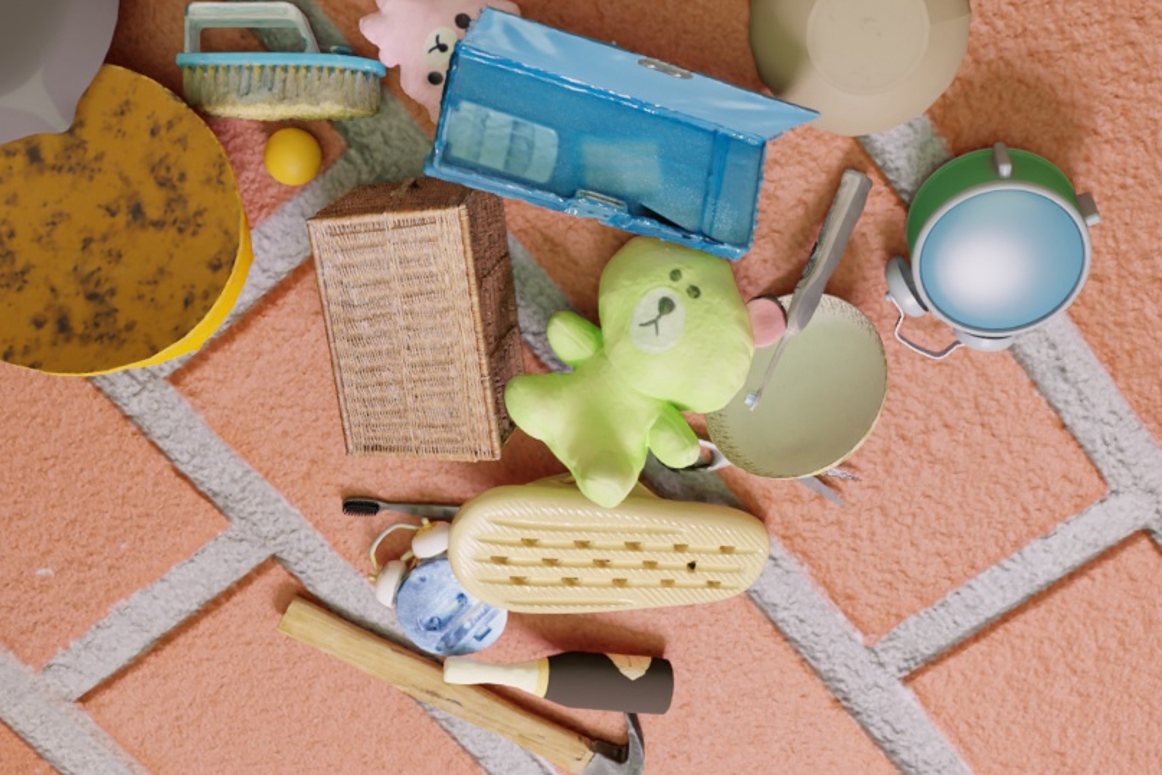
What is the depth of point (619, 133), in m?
0.807
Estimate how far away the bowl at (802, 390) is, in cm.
96.4
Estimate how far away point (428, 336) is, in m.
0.881
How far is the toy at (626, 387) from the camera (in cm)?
94.4
